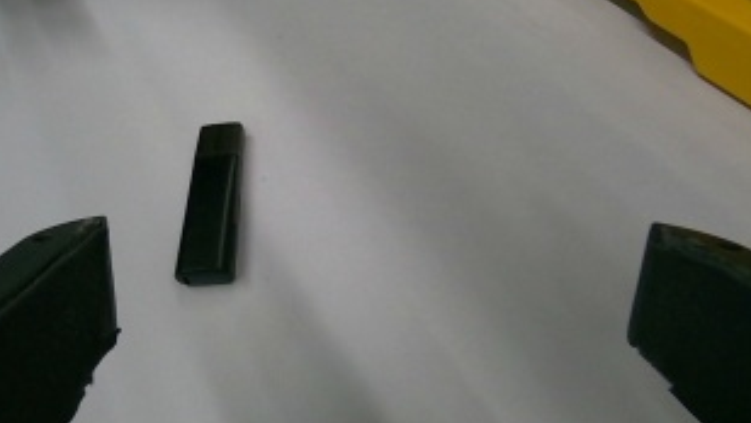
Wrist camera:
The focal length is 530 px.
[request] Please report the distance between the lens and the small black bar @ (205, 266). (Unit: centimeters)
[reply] Approximately 16 cm.
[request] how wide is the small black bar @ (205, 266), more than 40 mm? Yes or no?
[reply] No
